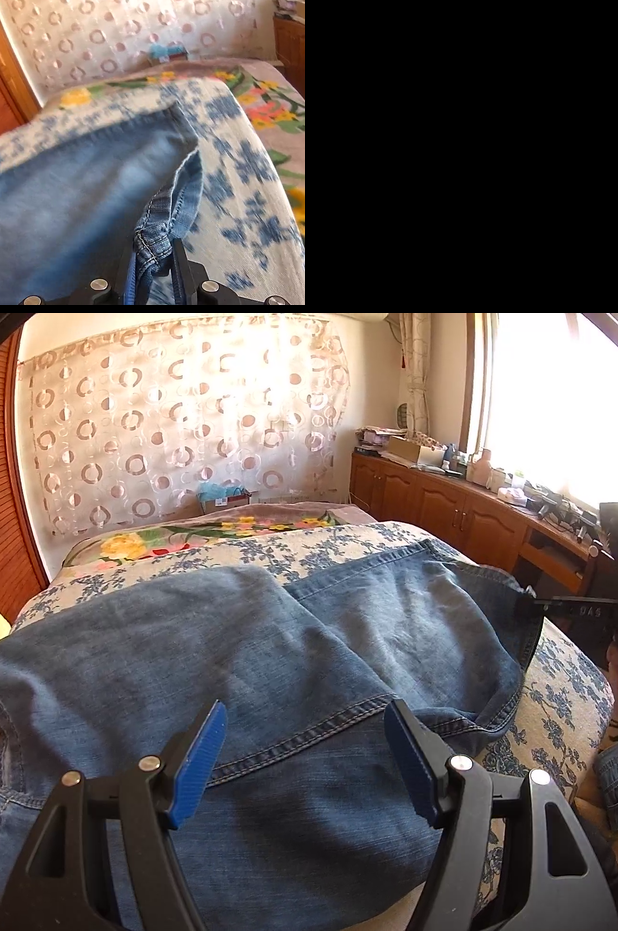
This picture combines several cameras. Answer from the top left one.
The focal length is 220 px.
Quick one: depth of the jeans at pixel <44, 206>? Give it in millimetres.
Roughly 194 mm
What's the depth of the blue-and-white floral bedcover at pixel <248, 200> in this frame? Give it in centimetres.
Roughly 15.8 cm
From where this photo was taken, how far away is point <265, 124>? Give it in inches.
Roughly 26.1 in
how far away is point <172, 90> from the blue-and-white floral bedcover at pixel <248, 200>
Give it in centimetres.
Roughly 23.4 cm
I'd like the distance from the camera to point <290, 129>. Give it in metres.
Roughly 0.616 m
